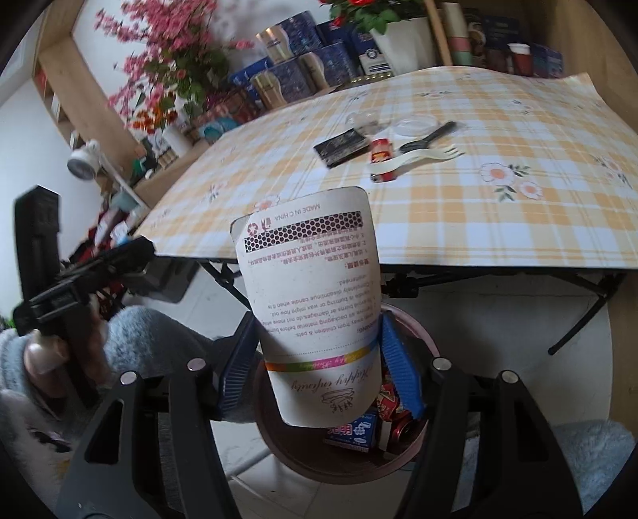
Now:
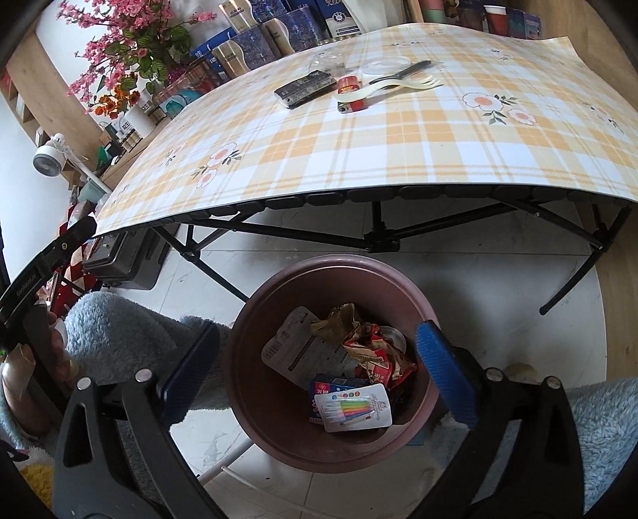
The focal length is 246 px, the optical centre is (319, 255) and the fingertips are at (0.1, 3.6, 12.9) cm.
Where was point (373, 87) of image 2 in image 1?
[402, 158]
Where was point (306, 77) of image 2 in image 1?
[342, 136]
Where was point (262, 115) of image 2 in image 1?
[303, 169]
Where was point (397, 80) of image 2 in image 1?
[424, 150]
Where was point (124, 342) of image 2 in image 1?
[166, 356]
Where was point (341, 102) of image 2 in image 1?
[374, 173]
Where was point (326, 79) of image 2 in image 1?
[361, 142]
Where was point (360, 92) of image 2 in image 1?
[390, 164]
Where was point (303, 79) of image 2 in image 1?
[340, 138]
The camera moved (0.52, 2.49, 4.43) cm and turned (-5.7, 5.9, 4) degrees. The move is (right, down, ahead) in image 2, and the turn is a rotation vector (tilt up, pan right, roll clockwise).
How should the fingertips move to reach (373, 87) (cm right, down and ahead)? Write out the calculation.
In image 1: (402, 158)
Lens distortion: too large to triangulate
Depth ≈ 18.1 cm
Right of the camera ≈ 4.9 cm
Down from the camera ≈ -15.2 cm
Offset = (right, down, depth) - fingertips = (4.9, -15.2, 18.1) - (0.1, 3.6, 12.9) = (4.8, -18.8, 5.2) cm
Between the fingers? no
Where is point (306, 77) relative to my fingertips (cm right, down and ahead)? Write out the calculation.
In image 1: (342, 136)
Lens distortion: too large to triangulate
Depth ≈ 23.5 cm
Right of the camera ≈ -1.6 cm
Down from the camera ≈ -21.0 cm
Offset = (right, down, depth) - fingertips = (-1.6, -21.0, 23.5) - (0.1, 3.6, 12.9) = (-1.7, -24.6, 10.6) cm
Between the fingers? no
